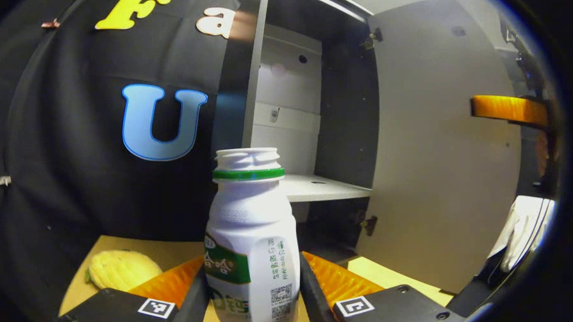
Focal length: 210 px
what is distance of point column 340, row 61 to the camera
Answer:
624 mm from the camera.
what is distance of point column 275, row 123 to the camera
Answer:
618 mm from the camera.
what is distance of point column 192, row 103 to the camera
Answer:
654 mm from the camera.
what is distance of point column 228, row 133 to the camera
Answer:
372 mm from the camera.
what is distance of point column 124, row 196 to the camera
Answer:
532 mm from the camera.
